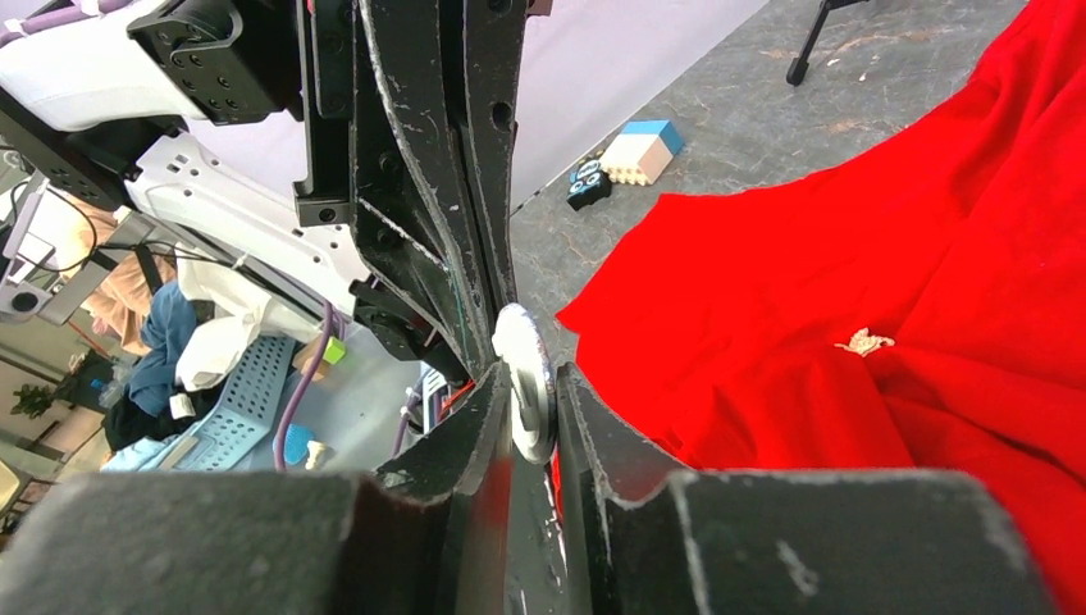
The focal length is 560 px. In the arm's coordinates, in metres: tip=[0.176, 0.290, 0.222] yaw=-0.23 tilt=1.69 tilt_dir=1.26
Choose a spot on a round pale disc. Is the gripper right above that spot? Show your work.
Round pale disc: at (523, 365)
Where the gripper would land: (534, 371)
Offset right in the image ≈ 0.003 m
Offset up in the image ≈ -0.005 m
Image right, in the arm's axes = (cos(yaw), sin(yaw)) = (cos(-0.23), sin(-0.23)) = (0.974, -0.228)
Image up, in the arm's axes = (-sin(yaw), cos(yaw)) = (0.228, 0.974)
Move = offset right × image right + offset up × image up = 0.003 × (0.974, -0.228) + (-0.005) × (0.228, 0.974) = (0.002, -0.006) m
Target = tip + move = (0.176, 0.290) + (0.002, -0.006) = (0.178, 0.284) m
Length of the move = √(0.002² + (-0.006)²) = 0.006 m
Lined up (within 0.02 m)? 0.006 < 0.02, so yes
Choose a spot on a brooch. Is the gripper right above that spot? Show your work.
Brooch: at (867, 342)
Where the gripper would land: (534, 371)
Offset right in the image ≈ 0.084 m
Offset up in the image ≈ 0.112 m
Image right, in the arm's axes = (cos(yaw), sin(yaw)) = (cos(-0.23), sin(-0.23)) = (0.974, -0.228)
Image up, in the arm's axes = (-sin(yaw), cos(yaw)) = (0.228, 0.974)
Move = offset right × image right + offset up × image up = 0.084 × (0.974, -0.228) + 0.112 × (0.228, 0.974) = (0.107, 0.090) m
Target = tip + move = (0.176, 0.290) + (0.107, 0.090) = (0.283, 0.380) m
Length of the move = √(0.107² + 0.090²) = 0.140 m
Lined up (within 0.02 m)? 0.140 ≥ 0.02, so no
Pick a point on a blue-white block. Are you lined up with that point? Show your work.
Blue-white block: at (643, 150)
Where the gripper would land: (534, 371)
Offset right in the image ≈ -0.002 m
Offset up in the image ≈ 0.412 m
Image right, in the arm's axes = (cos(yaw), sin(yaw)) = (cos(-0.23), sin(-0.23)) = (0.974, -0.228)
Image up, in the arm's axes = (-sin(yaw), cos(yaw)) = (0.228, 0.974)
Move = offset right × image right + offset up × image up = -0.002 × (0.974, -0.228) + 0.412 × (0.228, 0.974) = (0.092, 0.402) m
Target = tip + move = (0.176, 0.290) + (0.092, 0.402) = (0.268, 0.692) m
Length of the move = √(0.092² + 0.402²) = 0.412 m
Lined up (within 0.02 m)? 0.412 ≥ 0.02, so no
